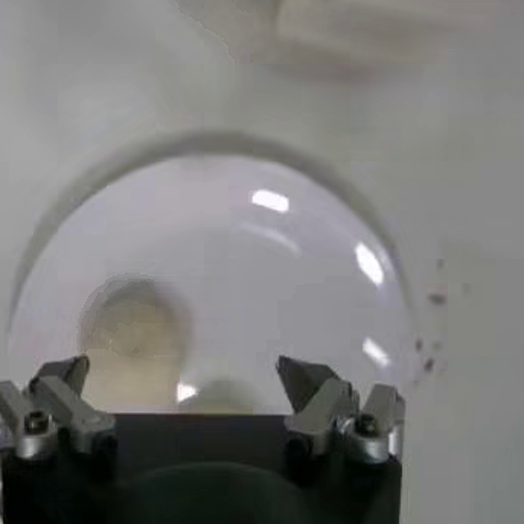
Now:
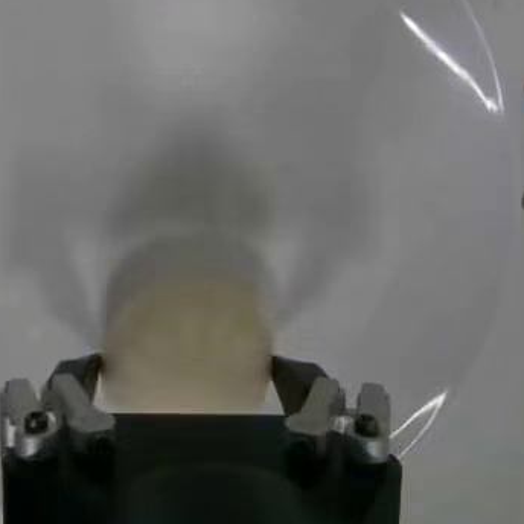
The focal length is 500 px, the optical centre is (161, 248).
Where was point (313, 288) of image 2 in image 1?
[291, 413]
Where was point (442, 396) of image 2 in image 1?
hidden
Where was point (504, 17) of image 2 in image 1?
[417, 252]
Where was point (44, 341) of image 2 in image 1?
hidden
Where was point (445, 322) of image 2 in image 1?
hidden
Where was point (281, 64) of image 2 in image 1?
[279, 276]
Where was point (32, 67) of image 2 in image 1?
[133, 272]
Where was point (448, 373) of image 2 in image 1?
hidden
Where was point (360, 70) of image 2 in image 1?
[326, 282]
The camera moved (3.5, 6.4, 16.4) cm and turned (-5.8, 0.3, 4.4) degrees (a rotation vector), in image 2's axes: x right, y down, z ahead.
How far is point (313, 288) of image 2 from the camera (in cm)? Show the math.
Match in image 1: (291, 413)
Lens distortion: small
Corrected for the turn = (291, 413) rotated by (5.8, -0.3, -4.4) degrees = (295, 348)
Shift in y = 348 − 288 = 60 px
Pixels from centre = 348 − 248 = 100 px
Depth = (focal length × move down − pixels from centre × move ahead) / shift = (500 × 6.4 − 100 × 16.4) / 60 = (3200 − 1640) / 60 = 1560 / 60 = 26.0 cm
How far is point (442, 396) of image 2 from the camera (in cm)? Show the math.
Match in image 1: hidden, so can't triangulate
Depth ≈ 26.6 cm
